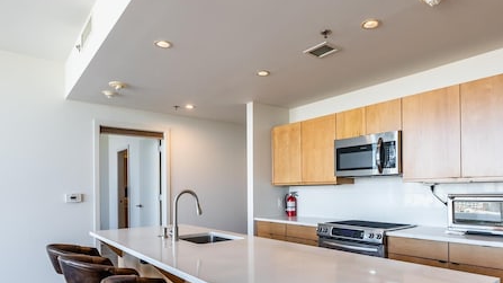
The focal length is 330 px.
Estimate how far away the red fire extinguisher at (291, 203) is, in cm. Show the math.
Opposite edges: (290, 191), (291, 218)
True span ≈ 35.6 cm
Apparent span = √((291 - 290)² + (218 - 191)²) = 27 px
Depth = focal length × true span / apparent span = 330 × 35.6 / 27 = 435.1 cm
